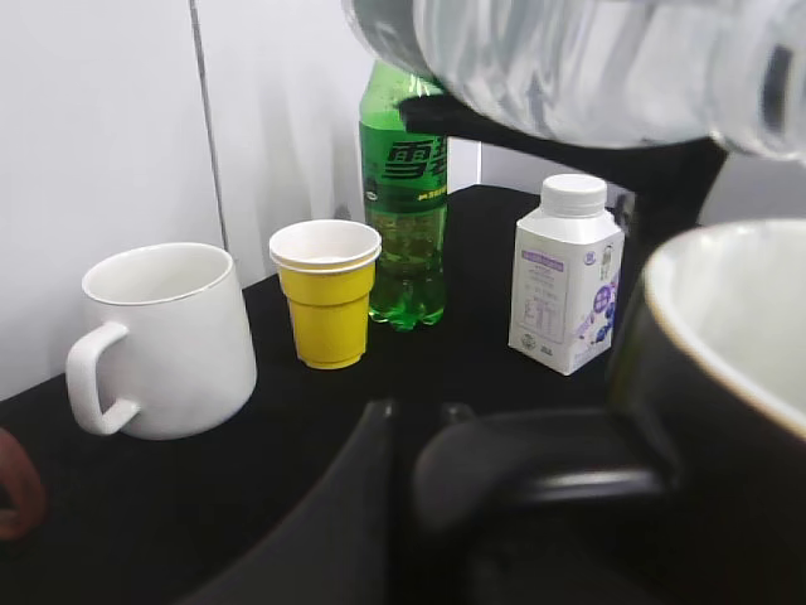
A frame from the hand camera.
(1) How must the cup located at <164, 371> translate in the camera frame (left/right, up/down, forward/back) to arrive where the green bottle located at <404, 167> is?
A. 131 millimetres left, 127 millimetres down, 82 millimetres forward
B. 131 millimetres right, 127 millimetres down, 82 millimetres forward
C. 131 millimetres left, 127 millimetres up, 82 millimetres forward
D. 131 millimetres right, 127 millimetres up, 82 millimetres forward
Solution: D
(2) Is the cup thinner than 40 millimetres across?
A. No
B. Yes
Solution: A
